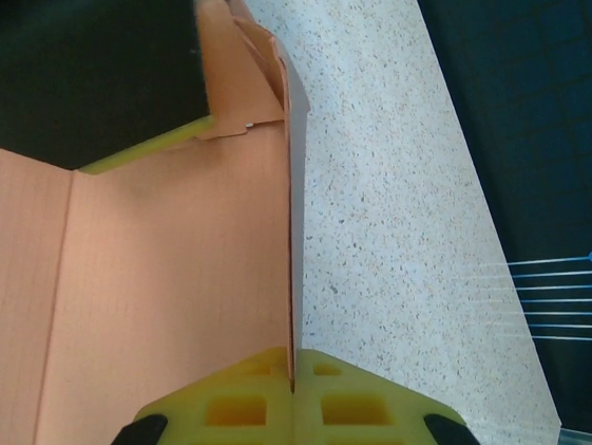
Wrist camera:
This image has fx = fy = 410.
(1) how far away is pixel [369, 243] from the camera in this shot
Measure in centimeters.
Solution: 30.4 cm.
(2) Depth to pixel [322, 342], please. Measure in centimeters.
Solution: 25.4 cm.
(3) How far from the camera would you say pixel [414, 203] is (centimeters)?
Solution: 35.8 cm.
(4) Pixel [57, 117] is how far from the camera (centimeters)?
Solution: 7.7 cm.
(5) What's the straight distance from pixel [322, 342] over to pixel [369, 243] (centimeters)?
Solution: 8.5 cm.
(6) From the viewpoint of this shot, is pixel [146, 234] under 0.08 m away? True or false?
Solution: False.
